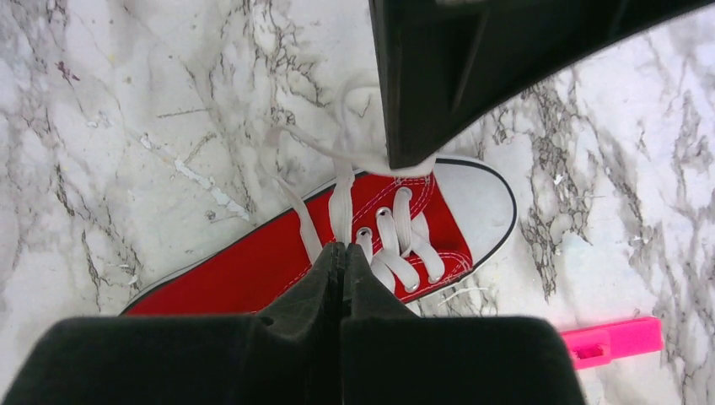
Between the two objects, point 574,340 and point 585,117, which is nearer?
point 574,340

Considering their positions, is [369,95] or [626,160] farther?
[626,160]

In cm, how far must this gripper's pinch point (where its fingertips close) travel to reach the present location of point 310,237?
5.8

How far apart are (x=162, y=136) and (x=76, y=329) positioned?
0.218 m

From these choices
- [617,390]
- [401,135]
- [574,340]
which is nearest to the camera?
[401,135]

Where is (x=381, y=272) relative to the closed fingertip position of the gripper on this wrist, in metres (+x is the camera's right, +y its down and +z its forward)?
(0.017, 0.017, 0.045)

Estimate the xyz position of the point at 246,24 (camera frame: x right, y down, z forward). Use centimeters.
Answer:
(-7.3, -11.6, 23.5)

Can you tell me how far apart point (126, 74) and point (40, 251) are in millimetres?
114

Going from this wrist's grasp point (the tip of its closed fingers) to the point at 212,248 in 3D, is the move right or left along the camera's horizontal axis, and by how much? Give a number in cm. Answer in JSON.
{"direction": "left", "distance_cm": 8.6}

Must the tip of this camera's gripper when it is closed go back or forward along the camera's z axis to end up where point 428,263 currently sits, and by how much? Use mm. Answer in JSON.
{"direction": "forward", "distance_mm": 50}

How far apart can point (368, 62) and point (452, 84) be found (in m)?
0.147

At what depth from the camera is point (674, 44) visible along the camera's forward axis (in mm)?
308

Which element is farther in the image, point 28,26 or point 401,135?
point 28,26

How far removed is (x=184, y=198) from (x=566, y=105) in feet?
0.936

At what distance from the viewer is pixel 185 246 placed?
22.2 cm

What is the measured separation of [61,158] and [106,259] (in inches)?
2.53

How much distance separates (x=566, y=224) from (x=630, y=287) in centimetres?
7.8

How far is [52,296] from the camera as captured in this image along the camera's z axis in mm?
206

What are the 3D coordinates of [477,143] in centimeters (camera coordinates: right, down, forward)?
(8.6, -4.5, 26.6)

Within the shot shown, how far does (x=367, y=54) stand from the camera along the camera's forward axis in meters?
0.251

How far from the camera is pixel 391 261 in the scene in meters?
0.197

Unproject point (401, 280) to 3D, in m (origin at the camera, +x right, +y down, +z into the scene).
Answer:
(0.022, 0.040, 0.194)

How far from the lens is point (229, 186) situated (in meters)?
0.229

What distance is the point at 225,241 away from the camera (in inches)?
8.94

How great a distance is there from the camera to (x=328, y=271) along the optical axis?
0.108m

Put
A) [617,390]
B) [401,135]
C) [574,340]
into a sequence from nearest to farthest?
[401,135] < [574,340] < [617,390]

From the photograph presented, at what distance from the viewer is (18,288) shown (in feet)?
0.667
